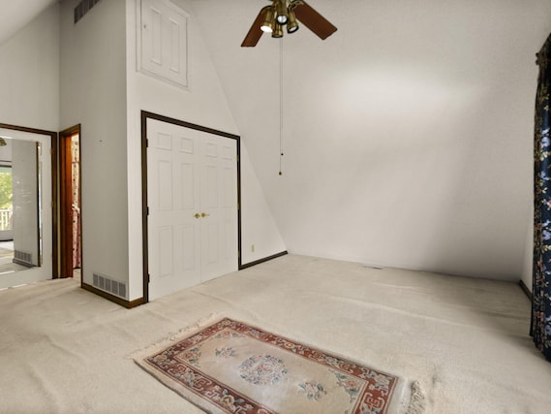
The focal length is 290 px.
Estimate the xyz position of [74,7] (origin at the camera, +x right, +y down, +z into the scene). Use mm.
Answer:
(-2684, -2655, 3700)

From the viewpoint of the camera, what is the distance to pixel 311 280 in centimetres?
414

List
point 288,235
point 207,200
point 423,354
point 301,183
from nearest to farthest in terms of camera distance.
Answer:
point 423,354 → point 207,200 → point 301,183 → point 288,235

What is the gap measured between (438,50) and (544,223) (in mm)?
1721

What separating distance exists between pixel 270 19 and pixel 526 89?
8.09 feet

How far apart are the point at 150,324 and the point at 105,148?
2.02 meters

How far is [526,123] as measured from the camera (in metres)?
2.93

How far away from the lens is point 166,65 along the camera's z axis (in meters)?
3.31

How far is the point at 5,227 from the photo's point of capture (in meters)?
3.55

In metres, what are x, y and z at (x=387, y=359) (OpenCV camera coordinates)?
(0.83, 1.13, 2.18)

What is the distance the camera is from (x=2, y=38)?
2905 millimetres

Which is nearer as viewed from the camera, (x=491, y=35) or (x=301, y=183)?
(x=491, y=35)

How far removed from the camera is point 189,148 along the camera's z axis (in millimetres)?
3617

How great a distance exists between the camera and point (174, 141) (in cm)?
343

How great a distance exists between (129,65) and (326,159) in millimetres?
2706

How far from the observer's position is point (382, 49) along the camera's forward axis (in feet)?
9.55

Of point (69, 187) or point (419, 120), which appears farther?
point (69, 187)

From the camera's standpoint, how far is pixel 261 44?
3365 mm

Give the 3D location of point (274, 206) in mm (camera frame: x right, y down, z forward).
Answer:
(-27, -18, 5207)

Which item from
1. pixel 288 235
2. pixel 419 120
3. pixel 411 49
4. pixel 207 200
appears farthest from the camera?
pixel 288 235

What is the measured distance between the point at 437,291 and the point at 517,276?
1.34 metres

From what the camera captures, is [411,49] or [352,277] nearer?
[411,49]

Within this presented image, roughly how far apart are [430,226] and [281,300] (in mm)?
2431
